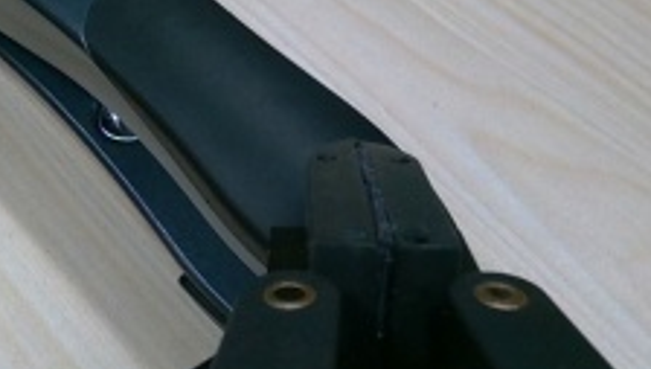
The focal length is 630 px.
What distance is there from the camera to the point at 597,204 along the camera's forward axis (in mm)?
200

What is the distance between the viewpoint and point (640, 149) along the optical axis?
209mm

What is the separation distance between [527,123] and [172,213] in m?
0.118

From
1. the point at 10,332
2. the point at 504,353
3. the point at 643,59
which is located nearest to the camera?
the point at 504,353

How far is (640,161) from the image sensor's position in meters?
0.207

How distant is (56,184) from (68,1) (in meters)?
0.063

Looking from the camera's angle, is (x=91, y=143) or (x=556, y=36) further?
(x=556, y=36)

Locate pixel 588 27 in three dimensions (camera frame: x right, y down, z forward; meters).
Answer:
(0.095, -0.057, 0.230)

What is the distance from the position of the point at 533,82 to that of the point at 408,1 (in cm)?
5.3

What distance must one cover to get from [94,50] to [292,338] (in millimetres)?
112

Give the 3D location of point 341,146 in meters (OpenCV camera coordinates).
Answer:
(0.003, -0.007, 0.118)

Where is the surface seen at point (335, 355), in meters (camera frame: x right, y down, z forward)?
(0.001, 0.017, 0.065)

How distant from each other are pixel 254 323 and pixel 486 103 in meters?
0.163

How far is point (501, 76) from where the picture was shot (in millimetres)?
218

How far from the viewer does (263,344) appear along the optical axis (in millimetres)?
66

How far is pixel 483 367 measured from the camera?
6.6 centimetres

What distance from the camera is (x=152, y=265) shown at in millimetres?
183

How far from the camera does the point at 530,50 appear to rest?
0.224 metres

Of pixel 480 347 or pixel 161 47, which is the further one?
pixel 161 47

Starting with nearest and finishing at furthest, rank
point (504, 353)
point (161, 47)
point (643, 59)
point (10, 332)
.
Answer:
point (504, 353) < point (161, 47) < point (10, 332) < point (643, 59)

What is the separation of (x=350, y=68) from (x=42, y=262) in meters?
0.116

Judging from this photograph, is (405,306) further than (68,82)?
No

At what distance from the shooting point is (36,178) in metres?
0.192
